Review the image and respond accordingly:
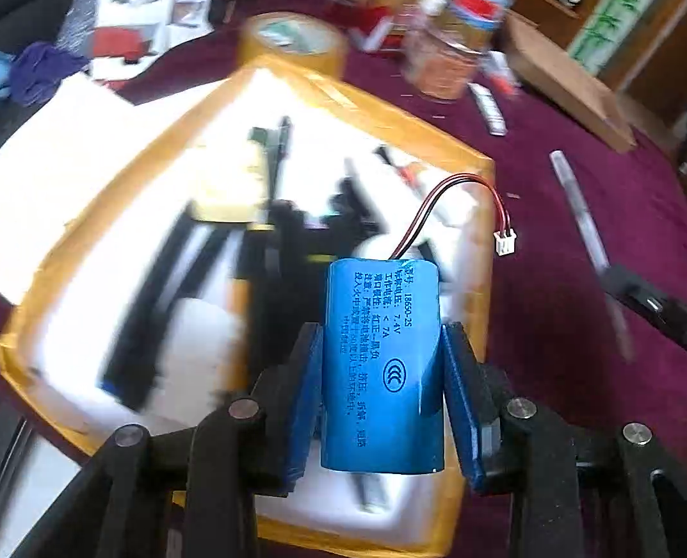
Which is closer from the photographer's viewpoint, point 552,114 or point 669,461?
point 669,461

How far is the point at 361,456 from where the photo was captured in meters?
0.101

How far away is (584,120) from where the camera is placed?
0.551 meters

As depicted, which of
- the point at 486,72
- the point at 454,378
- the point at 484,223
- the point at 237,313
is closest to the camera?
the point at 454,378

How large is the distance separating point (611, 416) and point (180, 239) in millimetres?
372

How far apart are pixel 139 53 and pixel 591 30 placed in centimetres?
146.7

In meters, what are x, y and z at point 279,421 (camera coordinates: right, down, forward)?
(-0.014, 0.031, 0.081)

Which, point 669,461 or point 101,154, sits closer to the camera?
point 669,461

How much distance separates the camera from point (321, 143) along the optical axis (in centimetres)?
31.7

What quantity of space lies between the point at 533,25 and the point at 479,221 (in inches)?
46.30

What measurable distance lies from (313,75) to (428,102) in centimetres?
17.8

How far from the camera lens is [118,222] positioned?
8.41 inches

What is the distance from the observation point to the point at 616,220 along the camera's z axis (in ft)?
1.469

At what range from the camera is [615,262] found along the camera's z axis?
1.302ft

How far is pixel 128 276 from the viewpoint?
0.205 meters

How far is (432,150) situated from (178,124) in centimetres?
21.5

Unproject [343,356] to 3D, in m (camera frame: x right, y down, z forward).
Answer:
(0.000, 0.022, 0.111)

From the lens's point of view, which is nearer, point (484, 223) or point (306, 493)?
point (306, 493)

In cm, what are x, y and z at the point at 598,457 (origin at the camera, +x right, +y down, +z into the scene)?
(5.2, 4.0, 6.4)

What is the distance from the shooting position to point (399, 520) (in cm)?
18.8

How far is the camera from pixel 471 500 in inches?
8.54

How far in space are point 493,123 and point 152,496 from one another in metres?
0.502

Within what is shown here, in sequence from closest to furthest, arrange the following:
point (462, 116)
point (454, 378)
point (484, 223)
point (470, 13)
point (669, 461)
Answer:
1. point (669, 461)
2. point (454, 378)
3. point (484, 223)
4. point (470, 13)
5. point (462, 116)
